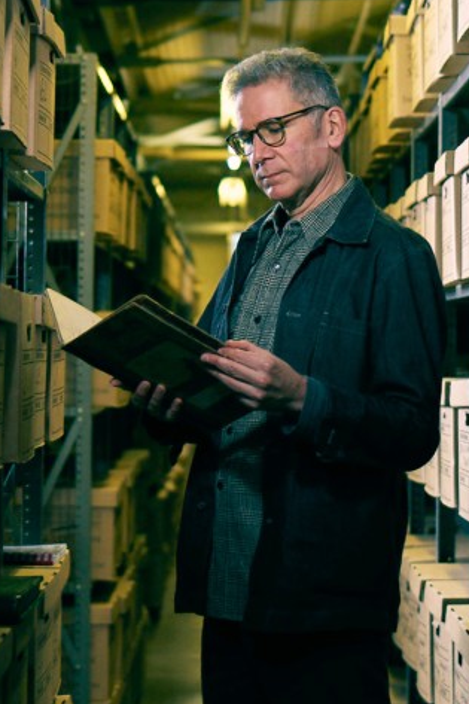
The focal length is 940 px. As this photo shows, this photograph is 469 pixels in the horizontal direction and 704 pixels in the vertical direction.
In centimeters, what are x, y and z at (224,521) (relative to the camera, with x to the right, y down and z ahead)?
(-2, 36, 202)

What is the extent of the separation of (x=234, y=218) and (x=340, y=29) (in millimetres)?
6777

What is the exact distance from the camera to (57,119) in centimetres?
449

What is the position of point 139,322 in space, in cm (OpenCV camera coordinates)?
(-18, -6, 179)

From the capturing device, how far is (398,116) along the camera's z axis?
374 cm

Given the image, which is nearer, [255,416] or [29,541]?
[255,416]

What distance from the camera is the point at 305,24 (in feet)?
28.5

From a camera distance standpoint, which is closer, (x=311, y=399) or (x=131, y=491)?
(x=311, y=399)

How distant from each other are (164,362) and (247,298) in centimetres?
35

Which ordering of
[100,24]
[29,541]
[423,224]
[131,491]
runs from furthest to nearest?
[100,24] > [131,491] > [423,224] > [29,541]

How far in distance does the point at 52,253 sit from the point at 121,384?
7.71 feet

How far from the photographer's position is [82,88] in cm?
377

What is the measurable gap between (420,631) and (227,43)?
22.4ft

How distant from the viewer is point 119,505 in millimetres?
4113

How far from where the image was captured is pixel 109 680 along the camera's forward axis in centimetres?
383

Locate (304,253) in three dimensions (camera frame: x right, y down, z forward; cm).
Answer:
(16, -22, 209)

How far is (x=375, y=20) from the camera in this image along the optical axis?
29.7 ft

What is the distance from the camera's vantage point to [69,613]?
3.92 metres

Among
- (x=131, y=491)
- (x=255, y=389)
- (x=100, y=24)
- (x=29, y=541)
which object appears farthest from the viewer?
(x=100, y=24)

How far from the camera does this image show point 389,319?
74.4 inches

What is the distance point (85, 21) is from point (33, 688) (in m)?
6.04

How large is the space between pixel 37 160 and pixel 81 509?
178 cm

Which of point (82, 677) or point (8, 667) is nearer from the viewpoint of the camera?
point (8, 667)
